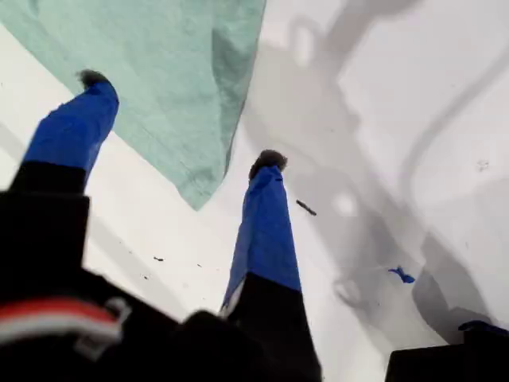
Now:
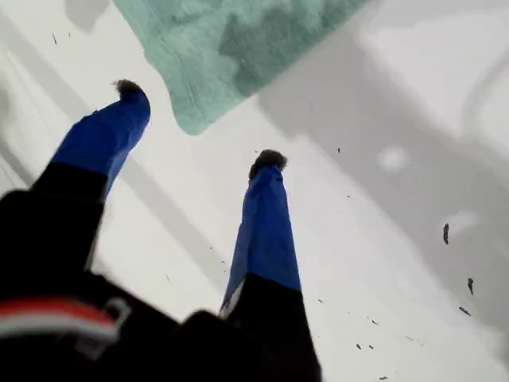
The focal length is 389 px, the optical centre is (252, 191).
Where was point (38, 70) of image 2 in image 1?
out of view
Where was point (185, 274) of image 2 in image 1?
[97, 251]
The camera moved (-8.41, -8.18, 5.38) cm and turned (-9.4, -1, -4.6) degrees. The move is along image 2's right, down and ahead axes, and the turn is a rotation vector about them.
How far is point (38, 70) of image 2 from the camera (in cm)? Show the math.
Match in image 1: out of view, so can't triangulate
Estimated depth ≈ 27.9 cm
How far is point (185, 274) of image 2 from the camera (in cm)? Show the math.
Match in image 1: (97, 251)
Lens distortion: small
With the camera's turn undone = (97, 251) rotated by (9.4, 1, 4.6) degrees = (104, 174)
Shift in y = 174 - 274 = -100 px
Pixels from centre = 174 - 191 = -17 px
Depth = (focal length × move down - pixels from centre × move ahead) / shift = (389 × (-8.18) - (-17) × 5.38) / (-100) = (-3182.02 - (-91.46)) / (-100) = -3090.56 / (-100) = 30.9 cm
